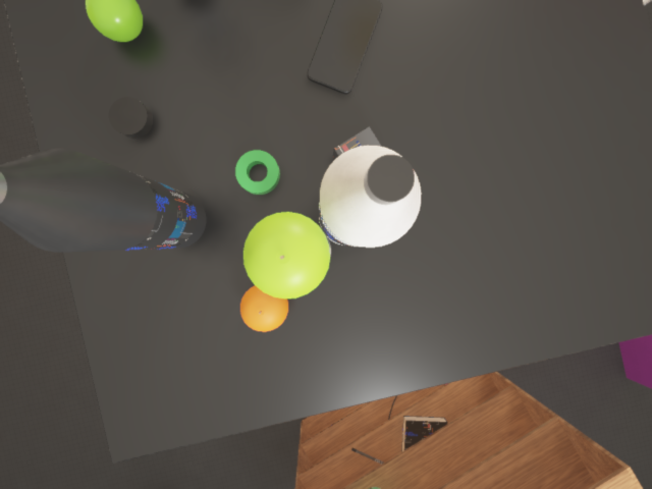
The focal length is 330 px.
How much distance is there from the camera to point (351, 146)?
47.3cm

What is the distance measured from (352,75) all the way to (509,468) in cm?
91.9

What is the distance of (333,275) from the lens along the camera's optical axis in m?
0.514

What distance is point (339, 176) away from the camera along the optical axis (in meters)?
0.256

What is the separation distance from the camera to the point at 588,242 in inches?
20.63

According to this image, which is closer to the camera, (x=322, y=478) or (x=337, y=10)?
(x=337, y=10)

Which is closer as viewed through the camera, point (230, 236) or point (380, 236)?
point (380, 236)

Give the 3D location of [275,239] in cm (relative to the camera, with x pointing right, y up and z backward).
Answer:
(-3.8, 0.3, -24.4)

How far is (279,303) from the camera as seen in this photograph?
0.458 meters

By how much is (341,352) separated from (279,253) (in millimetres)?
325

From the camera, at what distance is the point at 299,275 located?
0.246 m

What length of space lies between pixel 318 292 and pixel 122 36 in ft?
1.557

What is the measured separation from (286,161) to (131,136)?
236 mm

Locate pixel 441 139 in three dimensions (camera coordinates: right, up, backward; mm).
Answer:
(184, 168, -518)

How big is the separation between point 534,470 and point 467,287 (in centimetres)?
59.1

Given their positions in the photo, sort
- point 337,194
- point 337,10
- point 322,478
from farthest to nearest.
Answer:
point 322,478 → point 337,10 → point 337,194

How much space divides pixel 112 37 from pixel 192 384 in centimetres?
53.1

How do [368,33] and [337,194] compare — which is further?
[368,33]

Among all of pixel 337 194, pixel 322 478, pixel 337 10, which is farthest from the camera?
pixel 322 478

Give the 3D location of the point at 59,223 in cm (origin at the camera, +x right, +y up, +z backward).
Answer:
(-20.4, 1.6, -24.9)

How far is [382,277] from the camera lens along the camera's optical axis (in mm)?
516

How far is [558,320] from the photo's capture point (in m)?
0.523

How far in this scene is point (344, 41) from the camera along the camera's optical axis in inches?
19.88
